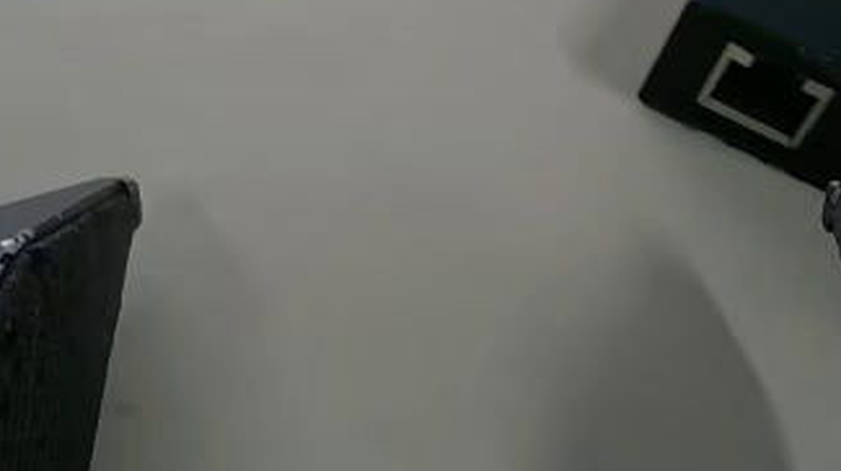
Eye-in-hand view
Query: Moving the port away from the photo's centre by pushing: which side is the pusher on, right or left?
Result: left
Query: If a curtain were drawn across the photo starting from the left edge, would the port be hidden before the centre is?
Result: no
